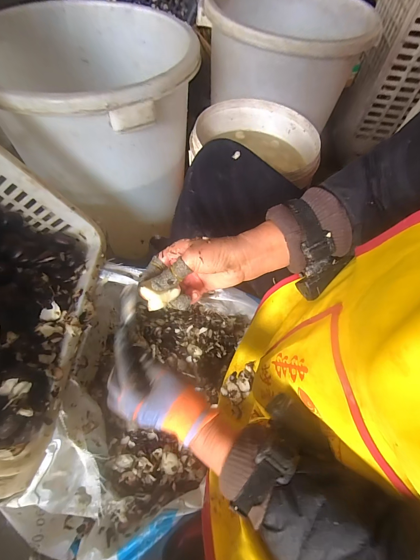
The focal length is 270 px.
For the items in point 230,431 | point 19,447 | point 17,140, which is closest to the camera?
point 230,431

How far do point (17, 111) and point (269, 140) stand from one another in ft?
1.997

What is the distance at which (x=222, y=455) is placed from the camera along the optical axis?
10.22 inches

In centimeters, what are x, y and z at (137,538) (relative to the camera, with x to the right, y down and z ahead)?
(-12.2, 44.0, 40.5)

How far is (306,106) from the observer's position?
0.807m

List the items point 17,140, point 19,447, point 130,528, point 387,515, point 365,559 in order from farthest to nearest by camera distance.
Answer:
1. point 17,140
2. point 130,528
3. point 19,447
4. point 387,515
5. point 365,559

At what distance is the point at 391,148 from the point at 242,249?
177 millimetres

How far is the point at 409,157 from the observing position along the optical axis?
27.5 cm

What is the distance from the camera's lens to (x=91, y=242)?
1.804 feet

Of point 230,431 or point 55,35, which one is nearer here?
point 230,431

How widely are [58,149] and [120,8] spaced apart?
0.443 m

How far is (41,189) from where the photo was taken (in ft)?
1.571

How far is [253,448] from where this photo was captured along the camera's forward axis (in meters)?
0.251

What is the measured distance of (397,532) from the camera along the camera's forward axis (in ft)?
0.620

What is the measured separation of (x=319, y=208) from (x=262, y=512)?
0.320 m

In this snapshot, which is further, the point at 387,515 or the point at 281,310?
the point at 281,310

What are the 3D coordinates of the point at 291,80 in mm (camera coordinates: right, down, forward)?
(202, -477, 752)

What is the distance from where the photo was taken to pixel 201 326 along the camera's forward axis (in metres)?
0.666

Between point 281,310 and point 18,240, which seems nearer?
point 281,310

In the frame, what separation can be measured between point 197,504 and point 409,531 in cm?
34.6

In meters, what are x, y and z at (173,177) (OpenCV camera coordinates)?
(-0.095, -0.252, 0.752)

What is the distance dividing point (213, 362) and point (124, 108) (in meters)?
0.524

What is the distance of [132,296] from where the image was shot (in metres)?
0.336
